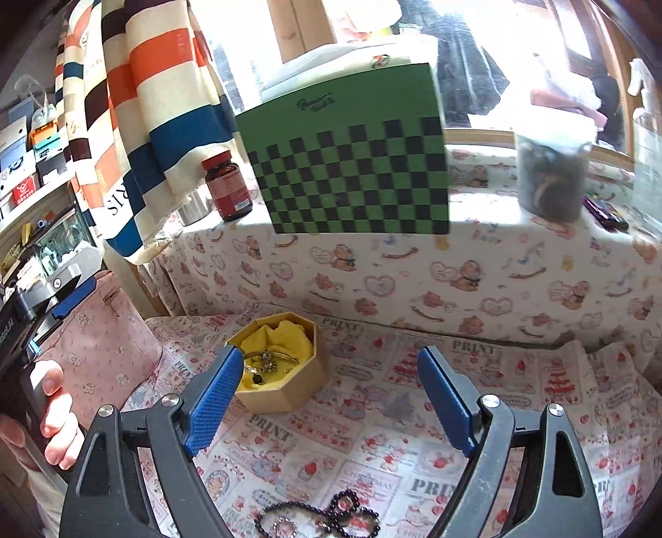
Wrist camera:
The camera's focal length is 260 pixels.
How far from the camera would you say the spot at (418, 138) is, in mm? Answer: 148 millimeters
How far away from the viewer does the spot at (169, 88) sit, in mm? Answer: 209 millimeters
Estimate how far from the lens the spot at (487, 207) is. [mm] Answer: 207 millimeters
I want to know how far the spot at (282, 298) is from the camera. [mm] Answer: 373 millimeters
how far away is the spot at (242, 360) from the camera in this shot
[mm] Answer: 112 millimeters
